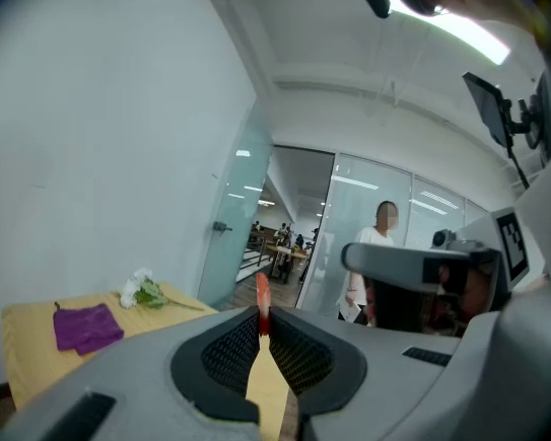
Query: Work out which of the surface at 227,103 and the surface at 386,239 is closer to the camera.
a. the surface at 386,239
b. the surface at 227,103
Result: b
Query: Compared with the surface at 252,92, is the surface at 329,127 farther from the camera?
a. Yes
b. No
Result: a
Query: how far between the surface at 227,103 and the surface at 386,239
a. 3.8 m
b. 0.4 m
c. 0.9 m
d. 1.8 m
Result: d
